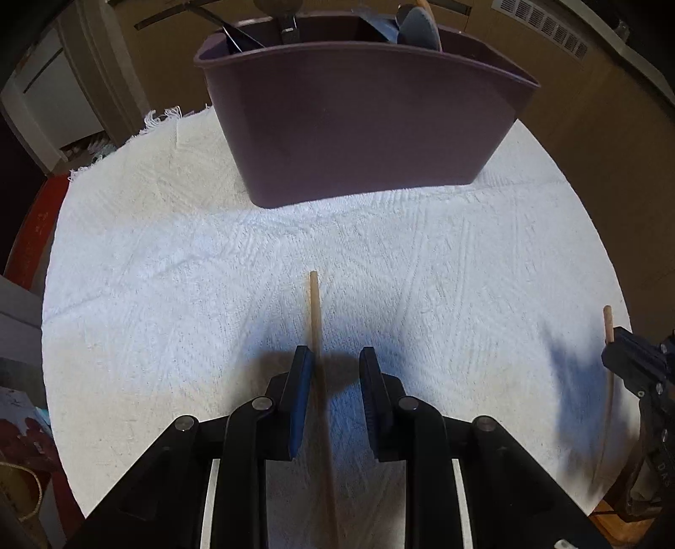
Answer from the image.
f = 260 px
the depth at pixel (374, 125)? Answer: 11.1 cm.
What's the as-the-crow-flies distance from pixel (262, 258) to pixel (374, 125)? Answer: 9.7 cm.
What is the distance between the camera and pixel (262, 258)? Answer: 14.7 cm.
need distance pixel (378, 289) to pixel (300, 263) Answer: 4.7 cm.
Estimate how far from the lens pixel (126, 285) is. Answer: 13.7 cm.
In this image, is pixel (378, 289) over 7.3 cm away from the camera? Reply YES or NO. Answer: YES.
Let me know the depth of pixel (499, 316). Answer: 14.4 cm.
